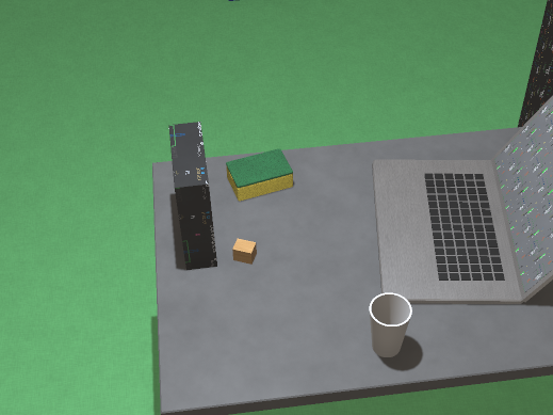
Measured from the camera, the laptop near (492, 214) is 1.55 meters away.
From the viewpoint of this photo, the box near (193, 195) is 1.36 meters away.
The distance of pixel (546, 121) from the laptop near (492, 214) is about 0.19 meters.
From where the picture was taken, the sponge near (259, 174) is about 1.59 meters away.
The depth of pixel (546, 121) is 1.53 meters.
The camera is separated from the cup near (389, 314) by 1.35 meters.
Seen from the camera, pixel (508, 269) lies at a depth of 1.46 meters.
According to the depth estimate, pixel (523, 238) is 1.47 meters from the camera.
